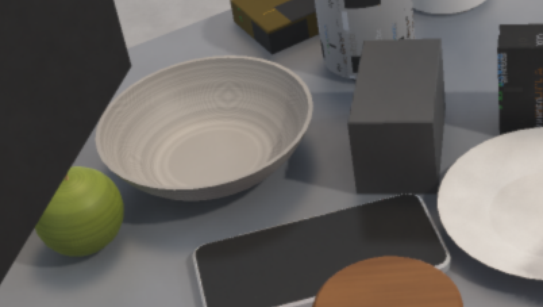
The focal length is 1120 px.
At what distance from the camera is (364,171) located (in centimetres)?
74.3

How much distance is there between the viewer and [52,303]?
0.718m

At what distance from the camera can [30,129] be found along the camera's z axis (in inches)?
21.75

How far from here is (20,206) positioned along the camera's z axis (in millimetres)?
547

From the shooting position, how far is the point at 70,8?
23.15 inches

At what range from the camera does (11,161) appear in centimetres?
53.6

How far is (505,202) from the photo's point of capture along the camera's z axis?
72.3 centimetres

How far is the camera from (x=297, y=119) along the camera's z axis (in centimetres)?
79.3
